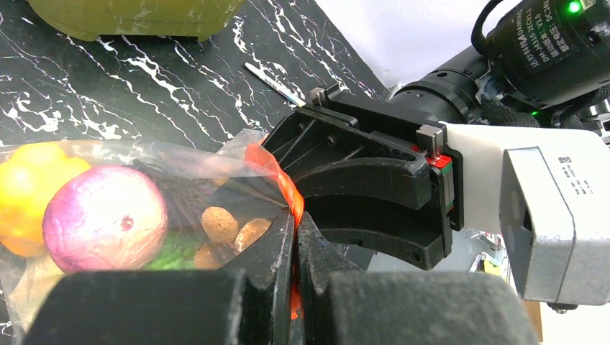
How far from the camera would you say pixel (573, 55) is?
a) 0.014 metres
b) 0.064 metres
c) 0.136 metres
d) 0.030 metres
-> c) 0.136 metres
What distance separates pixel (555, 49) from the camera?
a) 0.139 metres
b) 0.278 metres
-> a) 0.139 metres
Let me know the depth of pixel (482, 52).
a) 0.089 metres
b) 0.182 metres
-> b) 0.182 metres
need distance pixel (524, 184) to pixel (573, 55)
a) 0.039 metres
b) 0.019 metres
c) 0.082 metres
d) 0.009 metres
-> c) 0.082 metres
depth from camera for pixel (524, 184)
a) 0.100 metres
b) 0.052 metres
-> a) 0.100 metres
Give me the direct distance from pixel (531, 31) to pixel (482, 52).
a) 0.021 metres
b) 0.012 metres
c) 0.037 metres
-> c) 0.037 metres
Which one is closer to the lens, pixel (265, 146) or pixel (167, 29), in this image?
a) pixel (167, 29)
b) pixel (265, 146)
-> b) pixel (265, 146)
